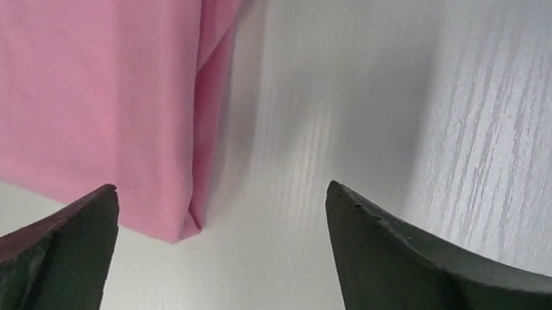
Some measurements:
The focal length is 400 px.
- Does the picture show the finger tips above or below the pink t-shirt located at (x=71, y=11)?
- below
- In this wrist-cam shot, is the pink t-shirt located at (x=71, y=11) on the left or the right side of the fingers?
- left
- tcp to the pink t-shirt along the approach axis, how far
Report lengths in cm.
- 10.3 cm
